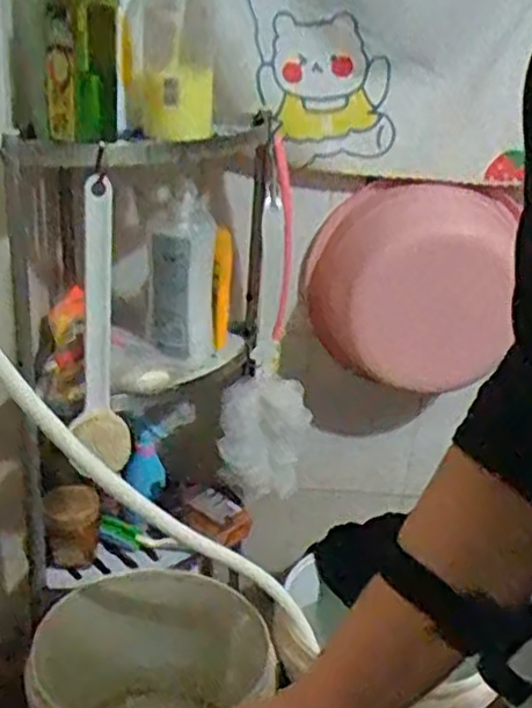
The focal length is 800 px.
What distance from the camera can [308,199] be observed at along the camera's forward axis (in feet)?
3.86

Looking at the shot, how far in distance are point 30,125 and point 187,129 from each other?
0.660 feet

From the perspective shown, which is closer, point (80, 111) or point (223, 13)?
point (80, 111)

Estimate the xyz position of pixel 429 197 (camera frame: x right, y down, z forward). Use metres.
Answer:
(0.237, -0.227, 1.212)

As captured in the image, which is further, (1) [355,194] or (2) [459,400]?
(2) [459,400]

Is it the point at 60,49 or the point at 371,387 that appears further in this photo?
the point at 371,387

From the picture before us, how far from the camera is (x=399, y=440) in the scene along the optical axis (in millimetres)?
1432

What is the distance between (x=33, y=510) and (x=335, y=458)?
0.54m

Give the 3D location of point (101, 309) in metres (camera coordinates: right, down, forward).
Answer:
(-0.195, -0.052, 0.945)

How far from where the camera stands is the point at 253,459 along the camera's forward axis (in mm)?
1191

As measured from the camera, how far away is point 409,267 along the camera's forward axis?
122.7 cm

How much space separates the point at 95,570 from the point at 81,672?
0.16m

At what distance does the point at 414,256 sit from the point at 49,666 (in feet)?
2.55

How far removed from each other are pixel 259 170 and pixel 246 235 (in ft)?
0.32

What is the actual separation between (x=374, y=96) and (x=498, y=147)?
0.637 ft

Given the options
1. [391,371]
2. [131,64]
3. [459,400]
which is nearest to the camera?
[131,64]

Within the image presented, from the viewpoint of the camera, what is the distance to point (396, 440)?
1.43m

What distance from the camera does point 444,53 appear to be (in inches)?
45.99

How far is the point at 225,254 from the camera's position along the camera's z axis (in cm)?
115.4

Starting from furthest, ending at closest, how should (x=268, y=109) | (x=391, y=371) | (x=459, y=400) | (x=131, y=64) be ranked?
(x=459, y=400), (x=391, y=371), (x=268, y=109), (x=131, y=64)

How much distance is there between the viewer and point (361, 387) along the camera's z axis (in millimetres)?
1373

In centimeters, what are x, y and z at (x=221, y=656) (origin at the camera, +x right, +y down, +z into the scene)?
(-6.4, 44.2, 114.0)

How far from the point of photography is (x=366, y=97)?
119.2cm
